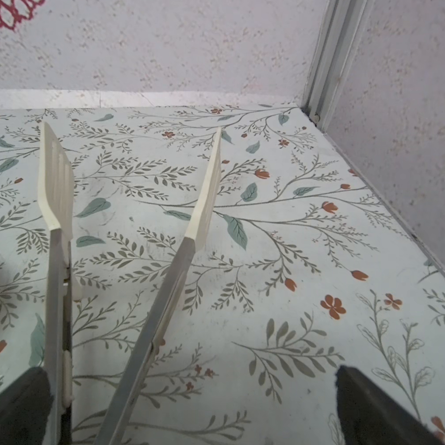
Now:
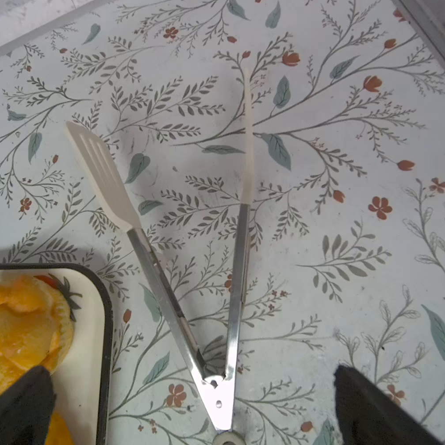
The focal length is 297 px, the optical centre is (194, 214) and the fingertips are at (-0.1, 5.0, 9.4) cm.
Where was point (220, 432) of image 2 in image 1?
out of view
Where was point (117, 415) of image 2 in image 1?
out of view
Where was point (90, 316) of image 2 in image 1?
out of view
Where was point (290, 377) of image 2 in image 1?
out of view
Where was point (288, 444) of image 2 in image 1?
out of view
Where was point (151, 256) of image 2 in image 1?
[65, 272]
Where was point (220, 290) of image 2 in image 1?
[132, 347]
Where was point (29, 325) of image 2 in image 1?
out of view
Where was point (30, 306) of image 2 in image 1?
out of view
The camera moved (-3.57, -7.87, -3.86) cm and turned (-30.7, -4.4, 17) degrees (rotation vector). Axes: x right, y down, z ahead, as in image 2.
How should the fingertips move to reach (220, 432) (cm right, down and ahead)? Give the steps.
In image 1: out of view, so can't triangulate
Depth ≈ 20.4 cm
Right of the camera ≈ 1.8 cm
Down from the camera ≈ 14.0 cm
Offset = (right, down, depth) − fingertips = (1.8, 14.0, 20.4) − (-0.1, 5.0, 9.4) = (1.9, 9.0, 11.0) cm
Between the fingers? no
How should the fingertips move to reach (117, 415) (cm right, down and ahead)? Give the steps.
In image 1: out of view, so can't triangulate
Depth ≈ 23.0 cm
Right of the camera ≈ -6.1 cm
Down from the camera ≈ 14.6 cm
Offset = (right, down, depth) − fingertips = (-6.1, 14.6, 23.0) − (-0.1, 5.0, 9.4) = (-6.0, 9.6, 13.6) cm
Between the fingers? no
